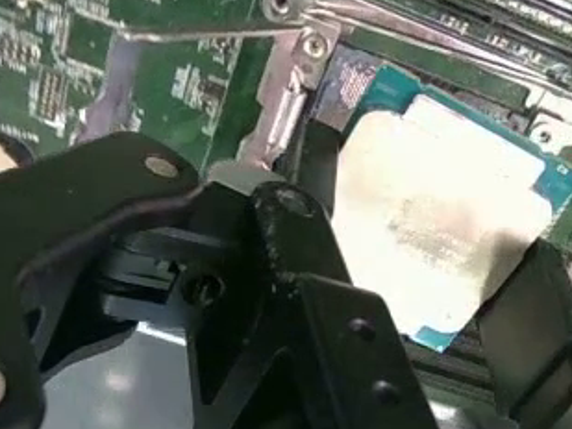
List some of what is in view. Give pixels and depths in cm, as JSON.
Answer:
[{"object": "cpu", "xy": [430, 230], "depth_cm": 14.3}]

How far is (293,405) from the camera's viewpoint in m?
0.08

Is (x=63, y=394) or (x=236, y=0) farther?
(x=63, y=394)

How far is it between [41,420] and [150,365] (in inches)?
7.40

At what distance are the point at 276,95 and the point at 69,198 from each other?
0.12 metres

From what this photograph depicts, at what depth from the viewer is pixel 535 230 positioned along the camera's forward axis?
5.50 inches

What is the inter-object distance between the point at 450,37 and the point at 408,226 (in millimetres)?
78

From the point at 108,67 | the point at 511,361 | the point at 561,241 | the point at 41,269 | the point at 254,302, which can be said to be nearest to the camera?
the point at 41,269

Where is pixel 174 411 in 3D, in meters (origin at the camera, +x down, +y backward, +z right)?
(0.063, -0.236, -0.035)

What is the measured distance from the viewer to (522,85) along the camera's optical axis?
20.3cm

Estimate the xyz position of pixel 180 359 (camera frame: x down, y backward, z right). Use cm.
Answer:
(5.0, -25.4, -3.6)

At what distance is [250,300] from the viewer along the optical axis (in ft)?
0.34

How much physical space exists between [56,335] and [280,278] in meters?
0.03

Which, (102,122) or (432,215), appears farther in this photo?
(102,122)

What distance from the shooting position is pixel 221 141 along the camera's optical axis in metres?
0.23

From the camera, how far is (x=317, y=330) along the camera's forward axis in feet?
0.27

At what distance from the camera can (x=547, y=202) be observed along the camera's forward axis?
0.14 m

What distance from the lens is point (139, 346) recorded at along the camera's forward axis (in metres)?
0.25
